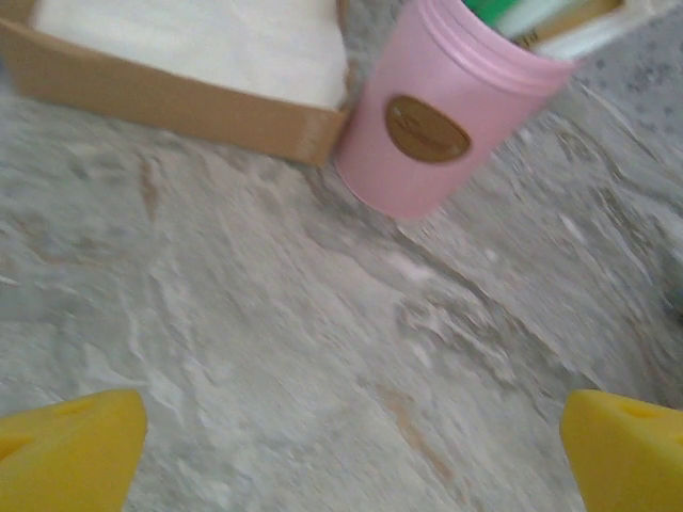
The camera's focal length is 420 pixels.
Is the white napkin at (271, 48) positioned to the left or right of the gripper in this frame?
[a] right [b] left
[b]
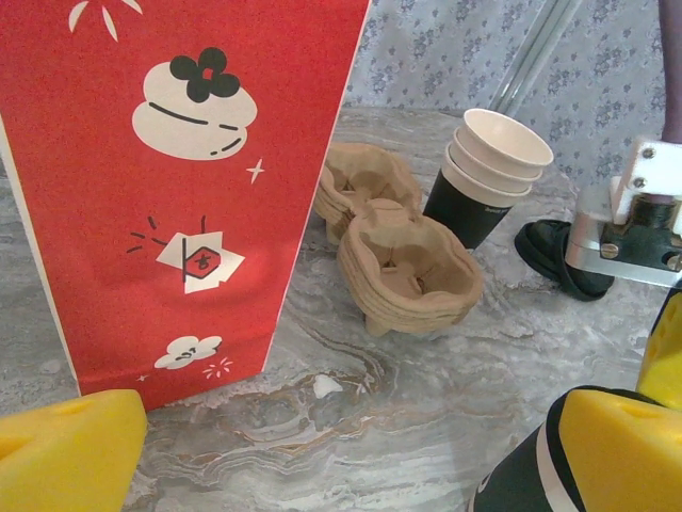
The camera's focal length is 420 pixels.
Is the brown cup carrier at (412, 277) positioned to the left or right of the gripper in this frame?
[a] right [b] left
[a]
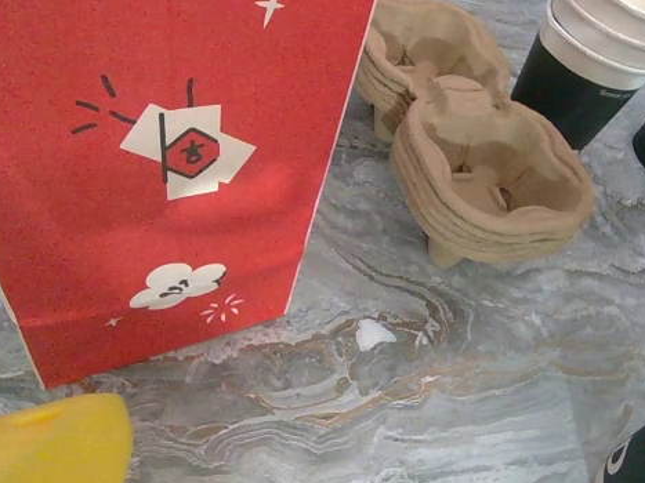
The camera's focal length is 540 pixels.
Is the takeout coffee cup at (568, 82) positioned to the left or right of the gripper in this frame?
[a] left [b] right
[b]
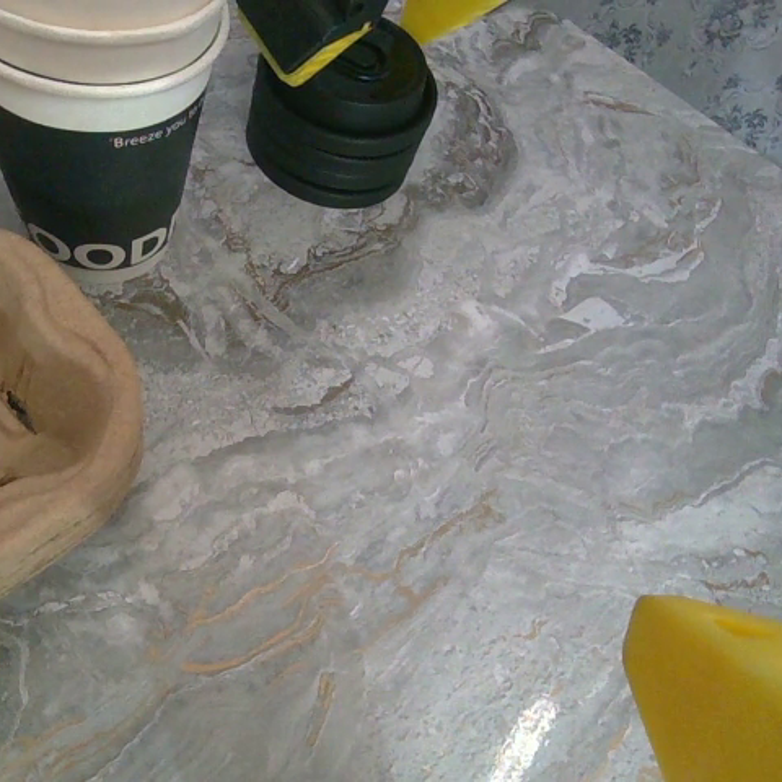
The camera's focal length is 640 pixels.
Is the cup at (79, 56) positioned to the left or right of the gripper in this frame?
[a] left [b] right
[a]
